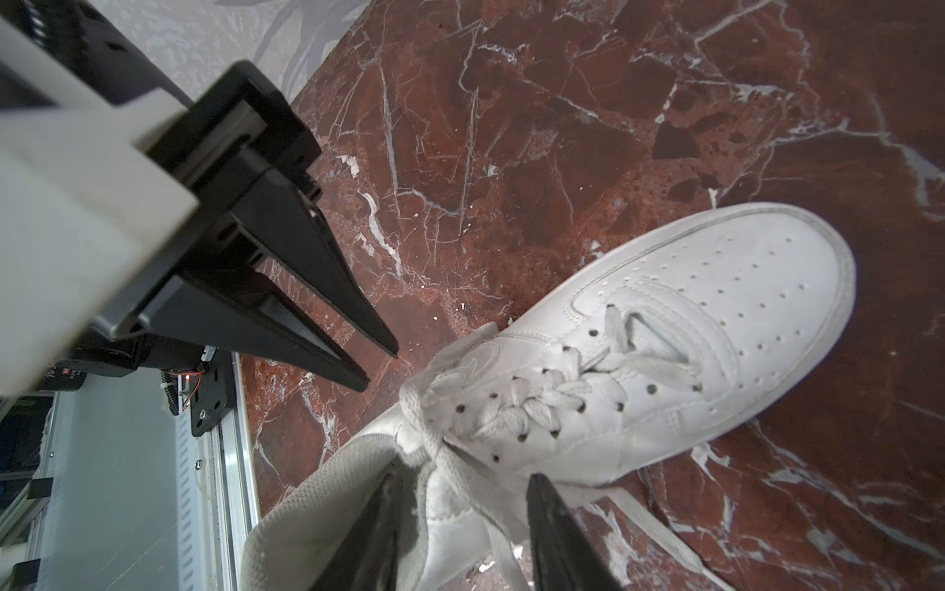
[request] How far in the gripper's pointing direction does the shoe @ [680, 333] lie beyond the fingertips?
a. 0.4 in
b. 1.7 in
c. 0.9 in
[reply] b.
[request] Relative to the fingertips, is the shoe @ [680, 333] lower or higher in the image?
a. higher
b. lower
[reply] a.
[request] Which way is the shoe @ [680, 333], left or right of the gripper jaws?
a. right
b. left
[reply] a.
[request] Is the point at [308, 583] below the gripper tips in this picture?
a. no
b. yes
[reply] b.
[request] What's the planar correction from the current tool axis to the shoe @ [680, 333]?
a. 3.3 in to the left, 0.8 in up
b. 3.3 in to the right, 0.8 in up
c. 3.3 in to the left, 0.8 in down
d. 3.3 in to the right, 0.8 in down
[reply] b.
